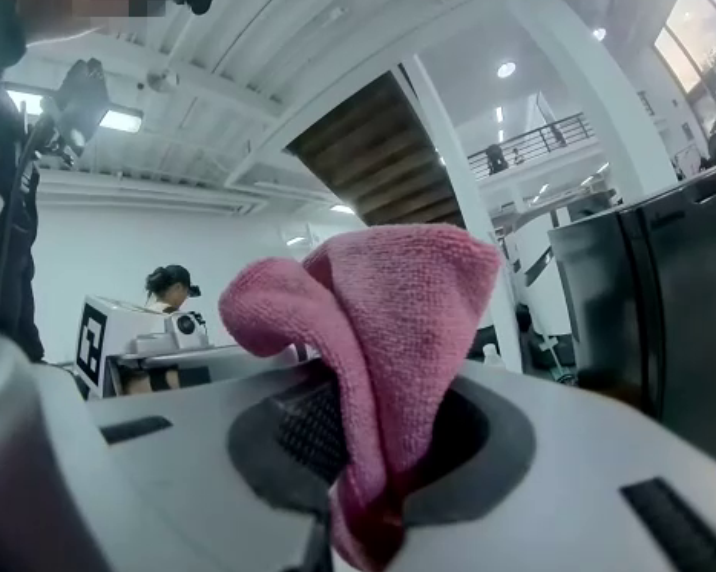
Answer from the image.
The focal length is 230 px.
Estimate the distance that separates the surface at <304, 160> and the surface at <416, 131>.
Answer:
1.23 m.
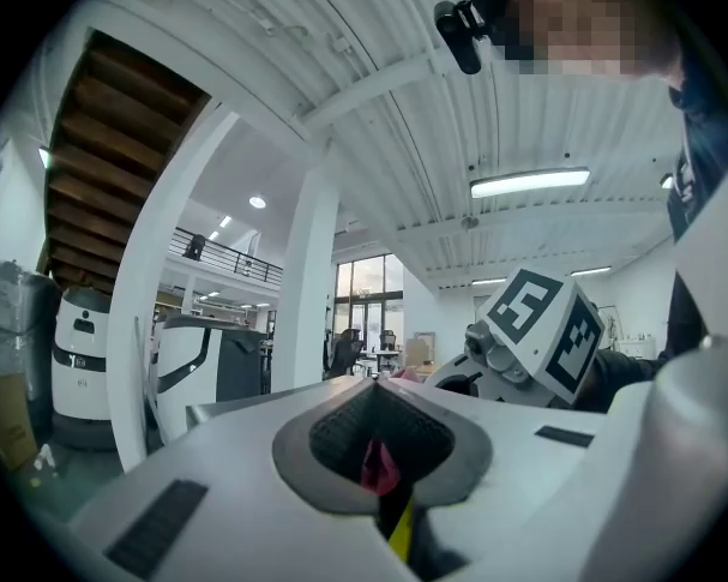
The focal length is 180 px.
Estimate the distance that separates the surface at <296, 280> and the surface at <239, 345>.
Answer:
0.60 m.
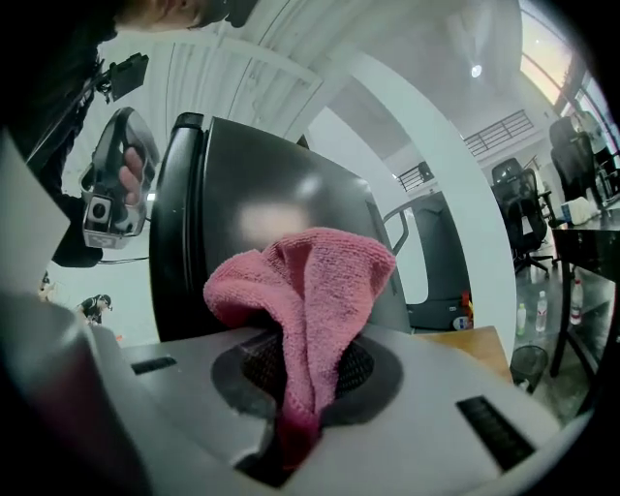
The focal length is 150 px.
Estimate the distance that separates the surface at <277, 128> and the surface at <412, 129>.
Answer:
1.65 m.
